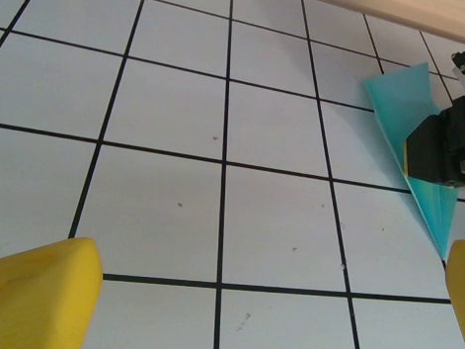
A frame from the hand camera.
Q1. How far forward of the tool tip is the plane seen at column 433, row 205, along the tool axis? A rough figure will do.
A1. Approx. 22 centimetres.

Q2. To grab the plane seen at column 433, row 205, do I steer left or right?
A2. Right.

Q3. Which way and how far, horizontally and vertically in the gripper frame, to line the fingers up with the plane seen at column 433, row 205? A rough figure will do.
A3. 15 centimetres right, then 16 centimetres down.

